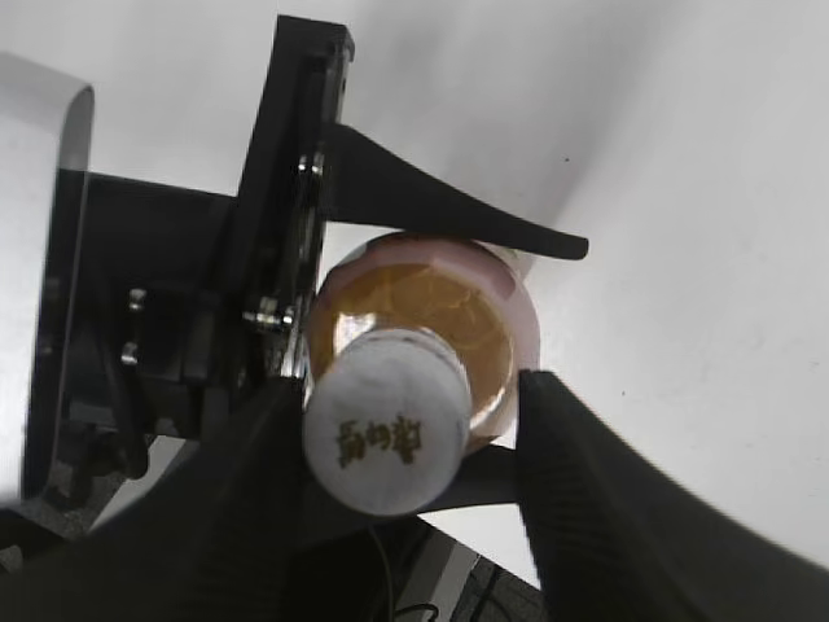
Distance of the bottle at (393,439) relative to the white cap at (390,408)? I need it in centimetres. Just the number.
0.5
how wide the white cap is? I need it in centimetres. Just the number.
2.8
Give me the depth of the white cap. I need it in centimetres. Just the number.
10.7
